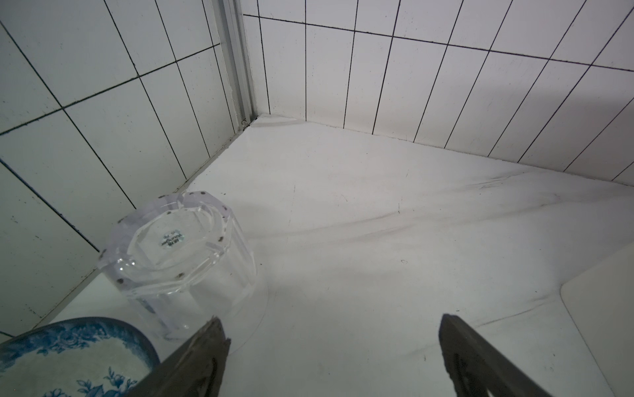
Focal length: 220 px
To line up with the blue-and-white bowl located at (87,356), the gripper must shift left.
Counting only the direction the gripper points, the blue-and-white bowl located at (87,356) is ahead of the jaw tips by 2.5 centimeters.
